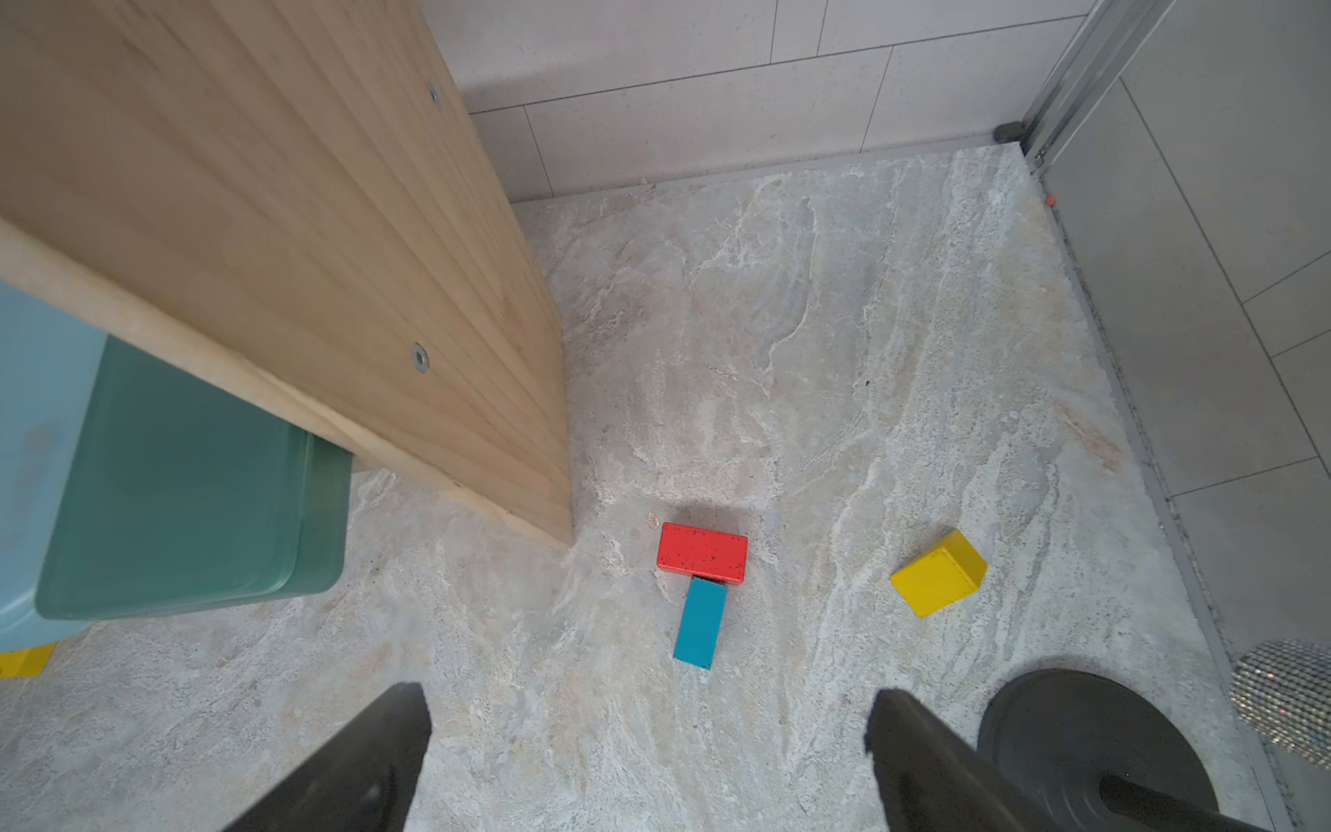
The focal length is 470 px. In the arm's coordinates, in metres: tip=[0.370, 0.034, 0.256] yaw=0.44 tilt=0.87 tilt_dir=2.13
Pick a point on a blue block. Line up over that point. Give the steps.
Blue block: pixel (699, 625)
Where the gripper would land: (697, 663)
Error right in the image ≈ 0.002 m
Error up in the image ≈ 0.021 m
Image right, in the arm's axes = (cos(yaw), sin(yaw)) = (cos(0.44), sin(0.44)) = (0.905, 0.426)
Image up, in the arm's axes = (-sin(yaw), cos(yaw)) = (-0.426, 0.905)
Move = error right × image right + error up × image up = 0.002 × (0.905, 0.426) + 0.021 × (-0.426, 0.905) = (-0.007, 0.020) m
Goal = tip + move = (0.370, 0.034) + (-0.007, 0.020) = (0.363, 0.054) m
Length of the move = √((-0.007)² + 0.020²) = 0.021 m
Lined up already (within 0.02 m)? 0.021 ≥ 0.02, so no
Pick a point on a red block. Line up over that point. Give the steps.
Red block: pixel (699, 552)
Where the gripper would land: (697, 663)
Error right in the image ≈ 0.003 m
Error up in the image ≈ 0.064 m
Image right, in the arm's axes = (cos(yaw), sin(yaw)) = (cos(0.44), sin(0.44)) = (0.905, 0.426)
Image up, in the arm's axes = (-sin(yaw), cos(yaw)) = (-0.426, 0.905)
Move = error right × image right + error up × image up = 0.003 × (0.905, 0.426) + 0.064 × (-0.426, 0.905) = (-0.025, 0.059) m
Goal = tip + move = (0.370, 0.034) + (-0.025, 0.059) = (0.345, 0.093) m
Length of the move = √((-0.025)² + 0.059²) = 0.064 m
Lined up already (within 0.02 m)? 0.064 ≥ 0.02, so no
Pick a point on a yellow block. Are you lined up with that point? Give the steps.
Yellow block: pixel (945, 576)
Where the gripper would land: (697, 663)
Error right in the image ≈ 0.159 m
Error up in the image ≈ 0.050 m
Image right, in the arm's axes = (cos(yaw), sin(yaw)) = (cos(0.44), sin(0.44)) = (0.905, 0.426)
Image up, in the arm's axes = (-sin(yaw), cos(yaw)) = (-0.426, 0.905)
Move = error right × image right + error up × image up = 0.159 × (0.905, 0.426) + 0.050 × (-0.426, 0.905) = (0.123, 0.113) m
Goal = tip + move = (0.370, 0.034) + (0.123, 0.113) = (0.493, 0.147) m
Length of the move = √(0.123² + 0.113²) = 0.167 m
Lined up (within 0.02 m)? 0.167 ≥ 0.02, so no
